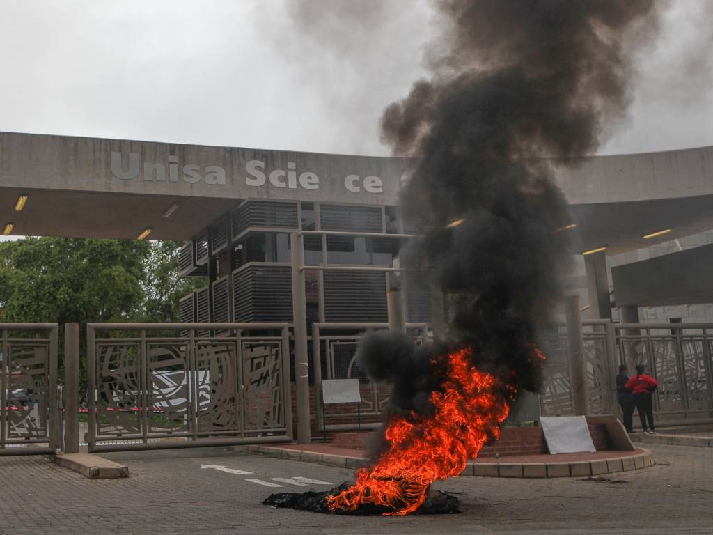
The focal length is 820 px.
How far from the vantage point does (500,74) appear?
28.0 ft

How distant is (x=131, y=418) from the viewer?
46.8ft

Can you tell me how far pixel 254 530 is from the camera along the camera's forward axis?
6.29 meters

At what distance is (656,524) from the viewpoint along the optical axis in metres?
6.75

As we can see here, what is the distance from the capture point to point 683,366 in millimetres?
18547

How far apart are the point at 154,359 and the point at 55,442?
7.10 ft

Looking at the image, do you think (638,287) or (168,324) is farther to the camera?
(638,287)

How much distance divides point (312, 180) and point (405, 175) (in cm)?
973

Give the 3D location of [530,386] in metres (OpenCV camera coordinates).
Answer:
(1.73, 1.19, 8.12)

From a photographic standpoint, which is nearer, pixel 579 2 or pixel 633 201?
pixel 579 2

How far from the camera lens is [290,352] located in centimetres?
1658

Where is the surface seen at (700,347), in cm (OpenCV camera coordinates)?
(804, 186, 1911)

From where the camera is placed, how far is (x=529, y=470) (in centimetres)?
1080

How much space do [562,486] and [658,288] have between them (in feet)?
44.1

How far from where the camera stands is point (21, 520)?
682cm

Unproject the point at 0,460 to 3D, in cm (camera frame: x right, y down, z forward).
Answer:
(-597, 324, 1372)

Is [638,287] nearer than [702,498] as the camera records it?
No

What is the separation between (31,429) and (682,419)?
13.5 meters

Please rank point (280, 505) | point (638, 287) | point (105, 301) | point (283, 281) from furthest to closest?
point (105, 301) > point (638, 287) > point (283, 281) > point (280, 505)

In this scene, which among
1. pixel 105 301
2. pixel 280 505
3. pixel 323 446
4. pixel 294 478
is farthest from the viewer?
pixel 105 301

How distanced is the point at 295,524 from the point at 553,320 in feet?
12.2

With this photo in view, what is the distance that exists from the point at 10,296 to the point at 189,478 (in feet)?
88.2

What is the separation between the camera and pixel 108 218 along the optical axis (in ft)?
63.9
